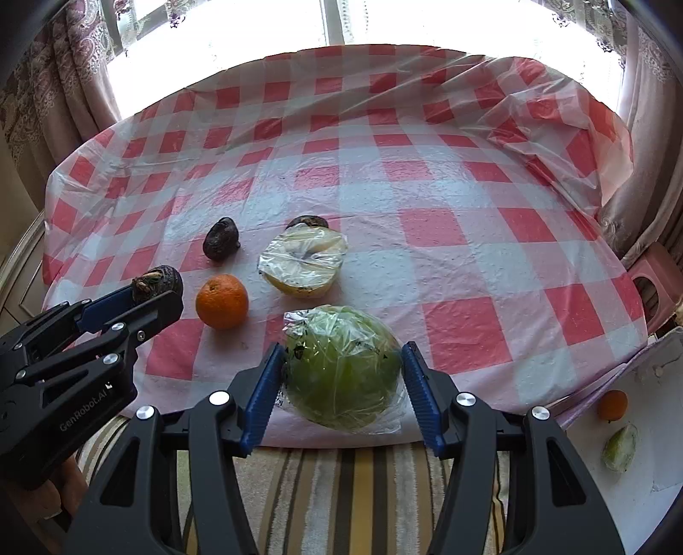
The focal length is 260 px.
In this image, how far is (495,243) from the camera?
0.685ft

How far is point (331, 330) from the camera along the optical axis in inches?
4.08

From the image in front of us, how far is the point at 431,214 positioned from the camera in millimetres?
240

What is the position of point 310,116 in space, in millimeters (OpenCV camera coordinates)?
(-64, -323, 436)

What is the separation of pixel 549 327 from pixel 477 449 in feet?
0.520

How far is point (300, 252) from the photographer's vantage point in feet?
0.608

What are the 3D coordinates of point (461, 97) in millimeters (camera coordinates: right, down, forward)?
(219, -345, 361)

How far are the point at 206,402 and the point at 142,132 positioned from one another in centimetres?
66.3

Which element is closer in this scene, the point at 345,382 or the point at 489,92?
the point at 345,382

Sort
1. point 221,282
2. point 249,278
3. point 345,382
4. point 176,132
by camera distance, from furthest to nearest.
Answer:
1. point 176,132
2. point 249,278
3. point 221,282
4. point 345,382

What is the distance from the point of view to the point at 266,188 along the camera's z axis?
0.304 meters

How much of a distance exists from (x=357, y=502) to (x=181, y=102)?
2.357ft

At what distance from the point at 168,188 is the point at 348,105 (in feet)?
1.222

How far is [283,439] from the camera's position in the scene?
131 millimetres

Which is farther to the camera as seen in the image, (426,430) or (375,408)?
(375,408)

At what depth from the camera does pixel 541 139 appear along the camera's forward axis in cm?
25.9

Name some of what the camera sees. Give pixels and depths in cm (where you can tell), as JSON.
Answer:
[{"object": "wrapped cut yellow fruit", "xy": [303, 263], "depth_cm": 17.8}, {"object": "striped cushion", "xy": [342, 491], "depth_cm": 10.9}, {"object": "pink stool", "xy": [652, 275]}]

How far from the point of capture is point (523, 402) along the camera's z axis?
0.412 feet
